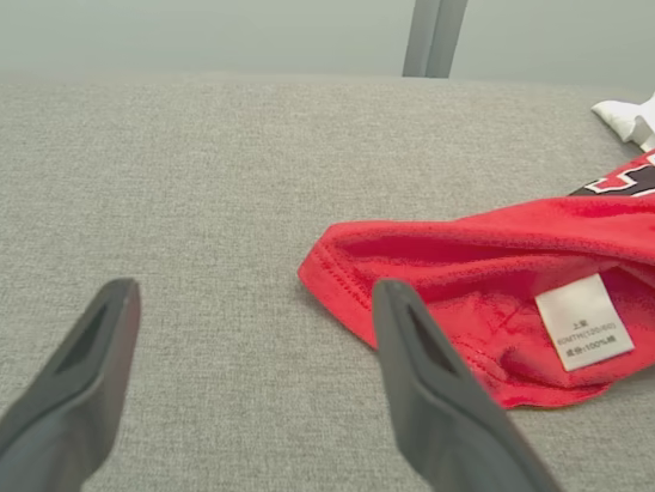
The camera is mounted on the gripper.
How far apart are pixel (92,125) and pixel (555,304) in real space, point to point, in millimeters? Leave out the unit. 288
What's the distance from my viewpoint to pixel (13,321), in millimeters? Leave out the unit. 229
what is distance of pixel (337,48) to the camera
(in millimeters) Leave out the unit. 780
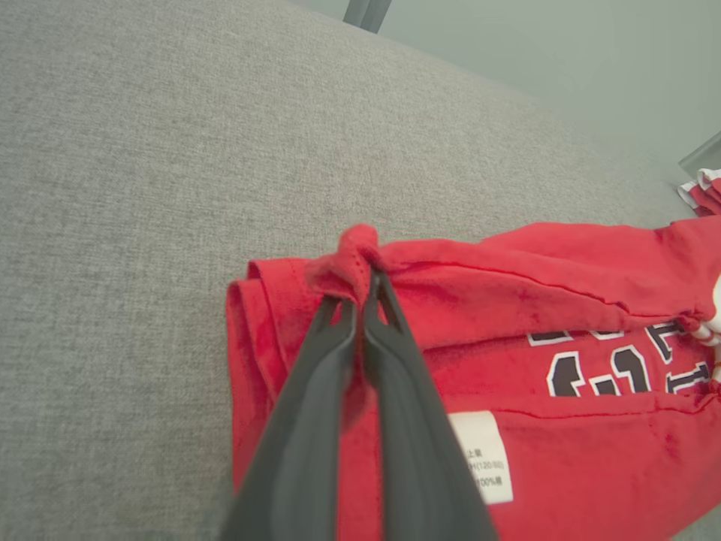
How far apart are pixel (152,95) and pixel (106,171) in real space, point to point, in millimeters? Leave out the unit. 52
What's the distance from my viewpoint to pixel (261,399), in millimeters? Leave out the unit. 120
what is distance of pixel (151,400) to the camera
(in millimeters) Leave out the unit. 111
